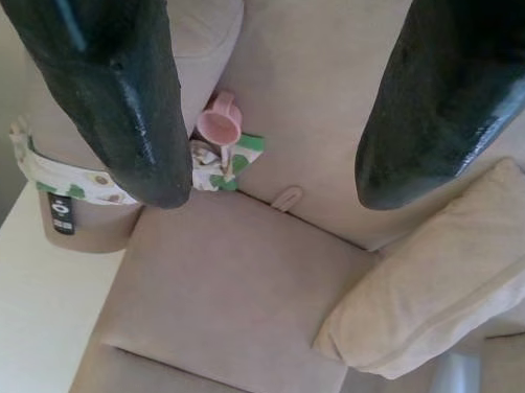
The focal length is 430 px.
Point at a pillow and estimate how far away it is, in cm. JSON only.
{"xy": [494, 250], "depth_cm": 72.2}
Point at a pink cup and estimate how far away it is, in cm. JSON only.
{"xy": [220, 121], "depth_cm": 72.0}
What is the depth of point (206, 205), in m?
0.916
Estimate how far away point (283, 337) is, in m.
0.962
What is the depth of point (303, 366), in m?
0.976
